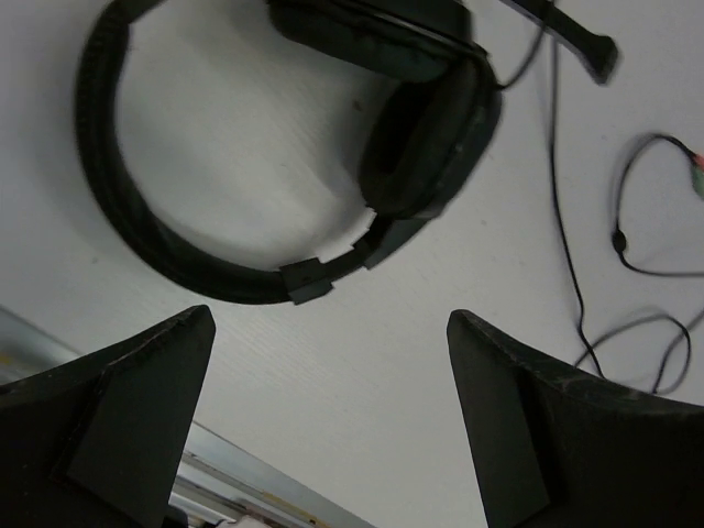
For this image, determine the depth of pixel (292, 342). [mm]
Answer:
Approximately 283 mm
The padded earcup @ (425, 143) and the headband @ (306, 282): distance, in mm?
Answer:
Approximately 96 mm
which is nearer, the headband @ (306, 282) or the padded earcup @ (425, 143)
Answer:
The padded earcup
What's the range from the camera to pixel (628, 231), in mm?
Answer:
Approximately 378 mm
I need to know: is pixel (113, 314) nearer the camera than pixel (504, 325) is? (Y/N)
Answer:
Y
